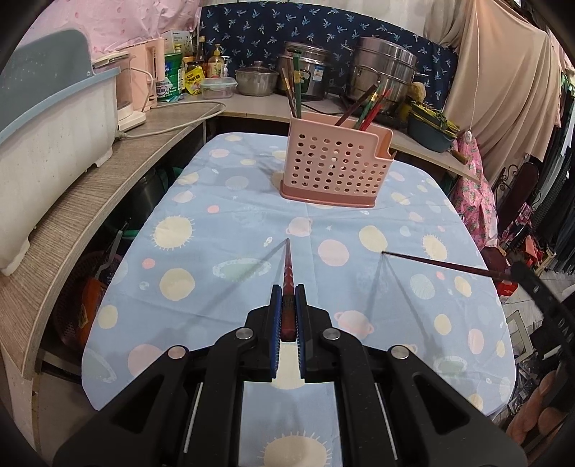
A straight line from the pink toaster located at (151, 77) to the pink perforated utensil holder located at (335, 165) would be 596 millimetres long.
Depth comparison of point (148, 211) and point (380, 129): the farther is point (148, 211).
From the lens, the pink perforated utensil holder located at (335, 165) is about 341 millimetres away.
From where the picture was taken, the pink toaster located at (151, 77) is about 431 millimetres away.
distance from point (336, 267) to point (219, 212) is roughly 201 millimetres
